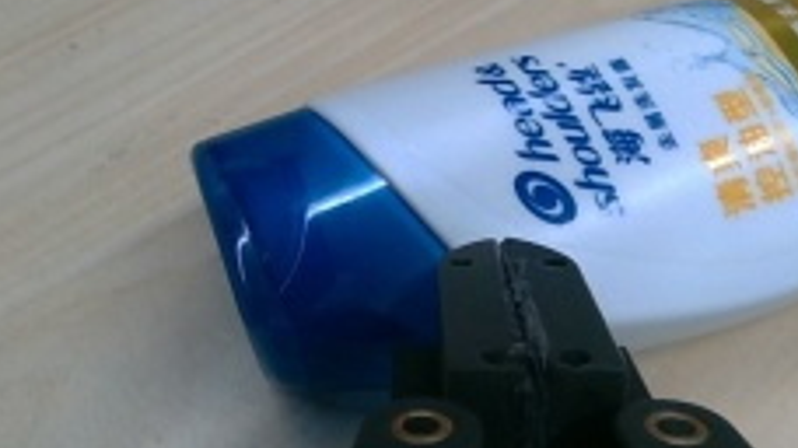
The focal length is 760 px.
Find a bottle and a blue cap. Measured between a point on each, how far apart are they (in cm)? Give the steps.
Bottle: pixel (726, 141), depth ≈ 12.3 cm
Blue cap: pixel (334, 253), depth ≈ 11.4 cm
Difference across the image ≈ 6.5 cm
Depth difference = 12.3 - 11.4 = 0.9 cm
Total distance = √(difference across the image² + depth difference²) = √(6.5² + 0.9²) = 6.6 cm
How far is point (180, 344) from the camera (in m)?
0.137
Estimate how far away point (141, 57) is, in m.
0.170
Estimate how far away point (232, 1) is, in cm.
18.0
